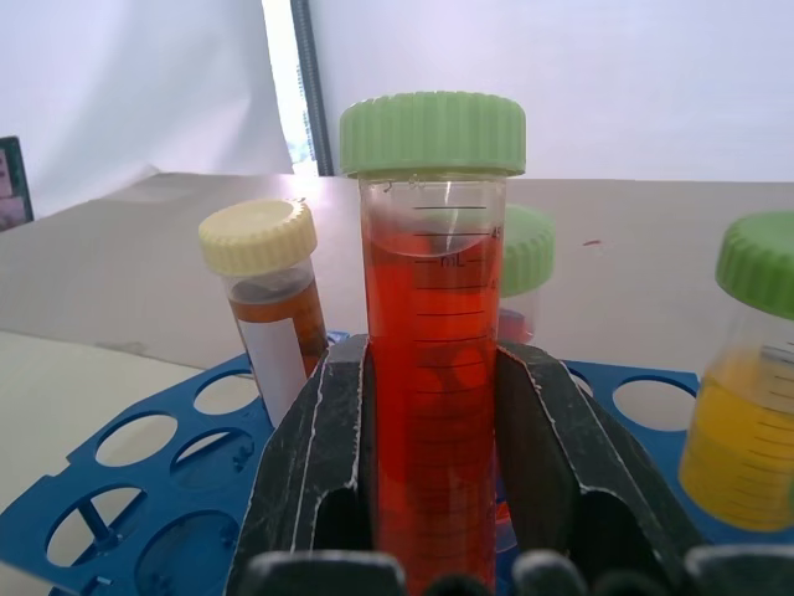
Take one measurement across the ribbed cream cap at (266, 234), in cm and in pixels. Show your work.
True span ~ 3.2 cm
Endpoints: (202, 251), (313, 223)
Span in pixels = sqrt((313 - 202)**2 + (251 - 223)**2) = 114 px
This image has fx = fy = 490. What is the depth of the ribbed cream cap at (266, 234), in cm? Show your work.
Depth = focal length * true span / span in pixels = 490 * 3.2 / 114 = 13.8 cm
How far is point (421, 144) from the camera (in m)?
0.074
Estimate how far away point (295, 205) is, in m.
0.151
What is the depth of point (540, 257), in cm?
12.2
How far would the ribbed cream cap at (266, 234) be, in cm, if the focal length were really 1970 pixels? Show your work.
Depth = focal length * true span / span in pixels = 1970 * 3.2 / 114 = 55.3 cm
